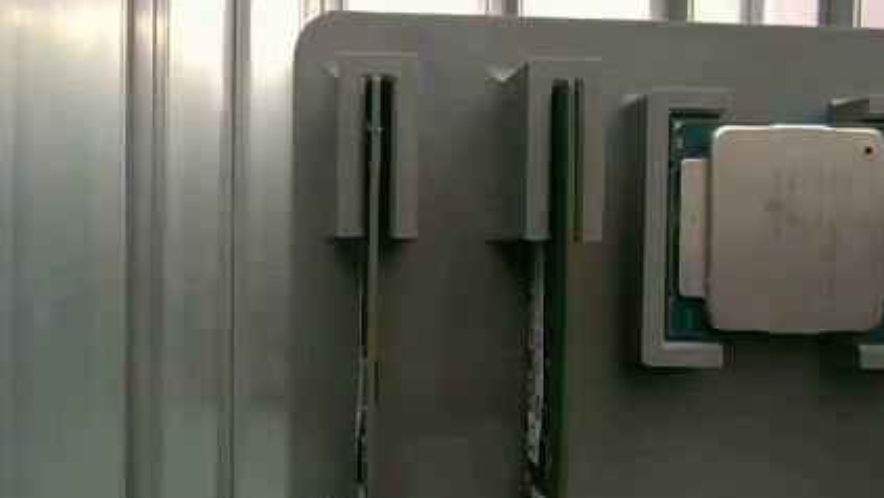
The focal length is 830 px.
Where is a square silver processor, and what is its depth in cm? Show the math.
Pixel: (797, 229)
Endpoints: (796, 126), (796, 333)
Size in the image = 333 − 126 = 207 px
Actual size ≈ 4.3 cm
Distance from the camera = focal length × actual size / size in the image = 830 × 4.3 / 207 = 17.2 cm
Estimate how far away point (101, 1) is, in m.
0.184
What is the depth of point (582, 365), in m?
0.181
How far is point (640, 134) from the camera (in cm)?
17.4
